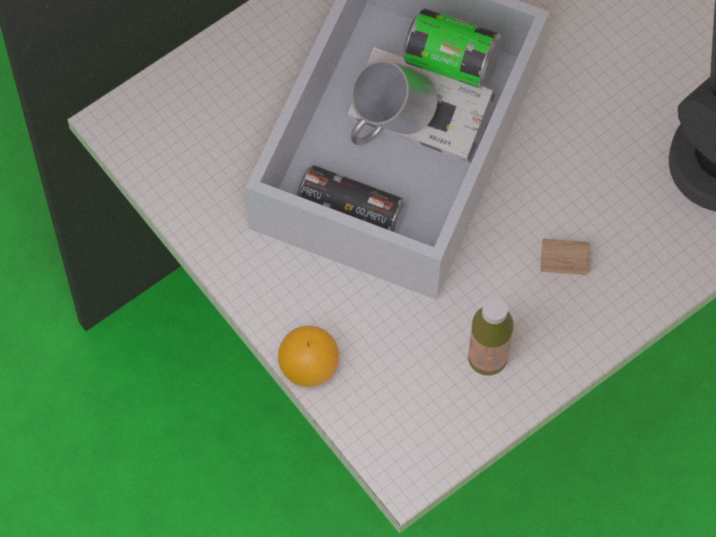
the bottle near <490, 337> camera range: 280cm
depth to the block near <564, 256>: 294cm
the can near <353, 198> depth value: 294cm
depth margin pixel <105, 243> over pixel <435, 201>: 69cm
